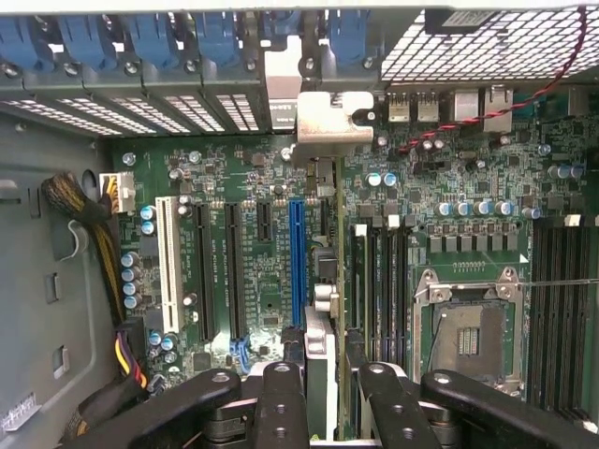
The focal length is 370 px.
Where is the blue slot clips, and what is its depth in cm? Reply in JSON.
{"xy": [149, 37], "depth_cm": 11.1}
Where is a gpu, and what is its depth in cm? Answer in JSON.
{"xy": [323, 373], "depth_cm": 12.6}
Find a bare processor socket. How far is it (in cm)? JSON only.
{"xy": [467, 326], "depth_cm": 24.9}
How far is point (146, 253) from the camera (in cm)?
23.4
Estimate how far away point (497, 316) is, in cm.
25.0
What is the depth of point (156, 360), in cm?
24.4
